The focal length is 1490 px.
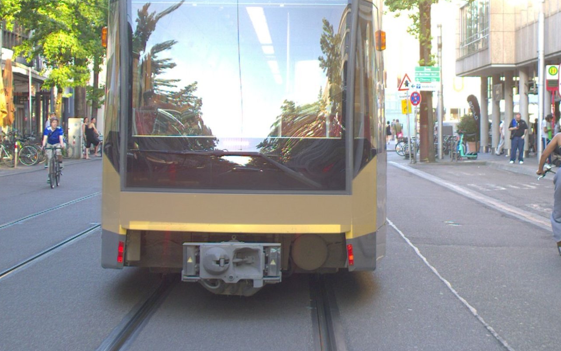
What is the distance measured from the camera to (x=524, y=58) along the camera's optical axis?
2436 inches

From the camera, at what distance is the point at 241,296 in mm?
11643

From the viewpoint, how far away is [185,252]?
1239 cm

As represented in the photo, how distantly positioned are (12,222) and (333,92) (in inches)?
307

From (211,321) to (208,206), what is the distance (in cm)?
89

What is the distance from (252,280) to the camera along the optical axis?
11081 millimetres

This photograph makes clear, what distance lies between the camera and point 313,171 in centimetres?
1151

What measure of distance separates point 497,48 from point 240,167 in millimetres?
54323

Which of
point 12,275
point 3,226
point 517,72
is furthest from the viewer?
point 517,72

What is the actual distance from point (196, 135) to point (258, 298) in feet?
9.01

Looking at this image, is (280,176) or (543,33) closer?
(280,176)

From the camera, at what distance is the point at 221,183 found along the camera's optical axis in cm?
1141

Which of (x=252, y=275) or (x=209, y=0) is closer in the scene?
(x=252, y=275)

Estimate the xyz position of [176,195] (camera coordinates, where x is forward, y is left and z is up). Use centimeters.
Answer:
(1134, 78, -15)

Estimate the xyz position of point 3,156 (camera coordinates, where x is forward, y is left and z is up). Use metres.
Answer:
(46.43, 8.58, 0.57)

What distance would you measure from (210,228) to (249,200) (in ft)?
1.19

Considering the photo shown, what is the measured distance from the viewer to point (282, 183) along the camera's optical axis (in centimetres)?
1145

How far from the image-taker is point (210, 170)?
1149cm

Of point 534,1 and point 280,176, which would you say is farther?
point 534,1

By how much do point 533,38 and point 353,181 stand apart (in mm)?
49771

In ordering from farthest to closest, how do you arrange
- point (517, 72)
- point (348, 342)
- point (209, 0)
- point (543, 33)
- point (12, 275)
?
point (517, 72) → point (543, 33) → point (12, 275) → point (209, 0) → point (348, 342)

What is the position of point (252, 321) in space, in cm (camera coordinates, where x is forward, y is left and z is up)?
(1148, 22, -111)

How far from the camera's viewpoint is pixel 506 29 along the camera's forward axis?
61874 mm
